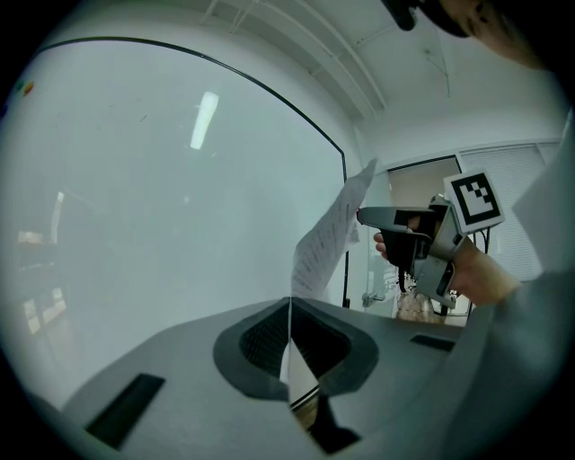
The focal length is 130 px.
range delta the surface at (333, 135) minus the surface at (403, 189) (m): -0.399
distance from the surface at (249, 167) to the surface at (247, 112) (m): 0.131
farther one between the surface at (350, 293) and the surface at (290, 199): surface at (350, 293)
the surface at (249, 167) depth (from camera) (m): 0.216
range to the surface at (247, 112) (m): 0.217
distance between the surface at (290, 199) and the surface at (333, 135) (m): 1.383
